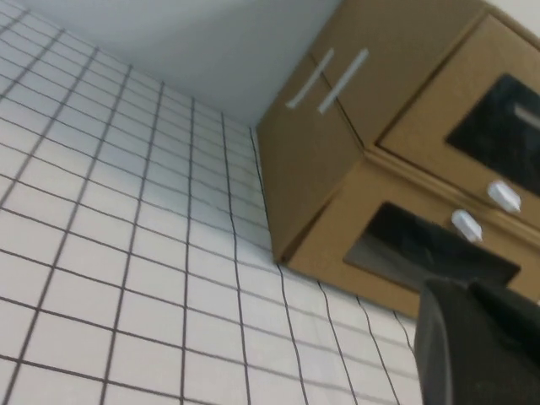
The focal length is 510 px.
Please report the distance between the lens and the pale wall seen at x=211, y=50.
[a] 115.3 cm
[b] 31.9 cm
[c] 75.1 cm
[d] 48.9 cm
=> [c] 75.1 cm
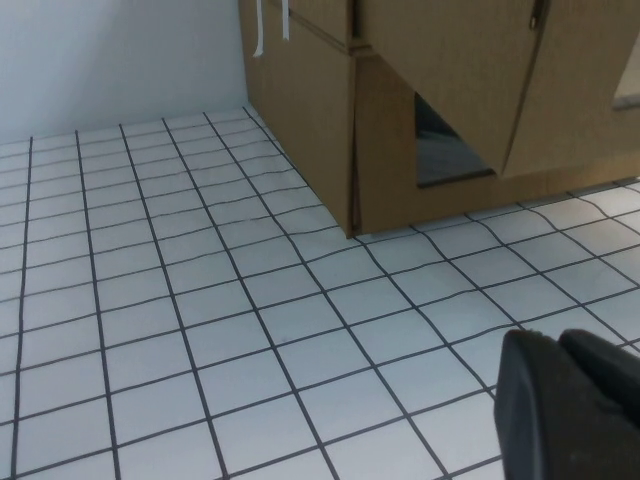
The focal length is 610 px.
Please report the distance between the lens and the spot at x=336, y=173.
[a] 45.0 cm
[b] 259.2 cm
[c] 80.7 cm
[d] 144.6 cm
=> [a] 45.0 cm
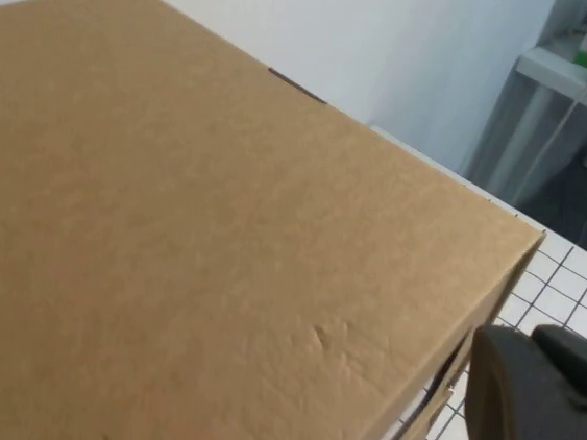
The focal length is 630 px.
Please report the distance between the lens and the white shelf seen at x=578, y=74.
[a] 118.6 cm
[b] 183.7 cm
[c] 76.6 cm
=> [a] 118.6 cm
